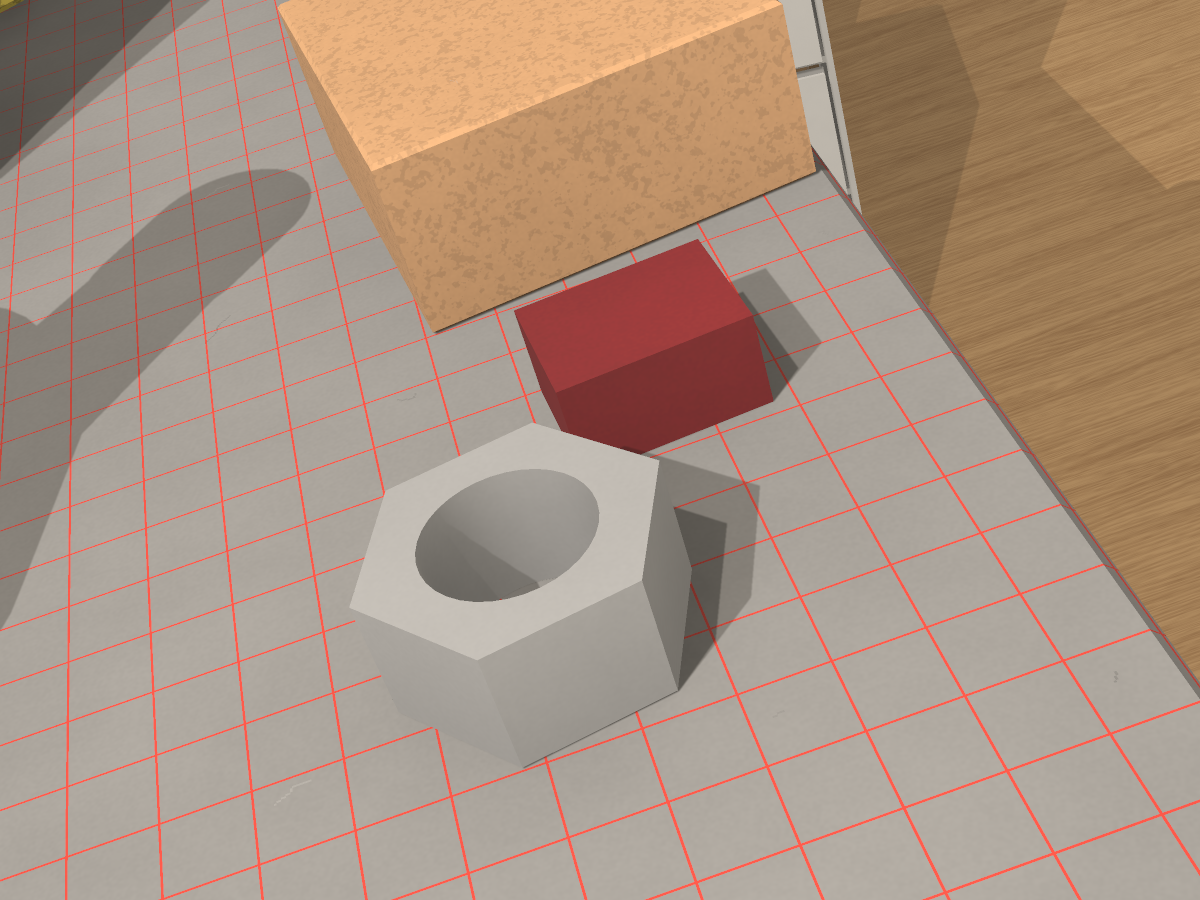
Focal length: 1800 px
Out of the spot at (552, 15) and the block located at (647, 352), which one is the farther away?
the spot at (552, 15)
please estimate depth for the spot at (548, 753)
22.9 cm
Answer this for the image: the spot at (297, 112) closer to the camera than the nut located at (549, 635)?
no
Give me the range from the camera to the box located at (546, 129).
29.5 cm
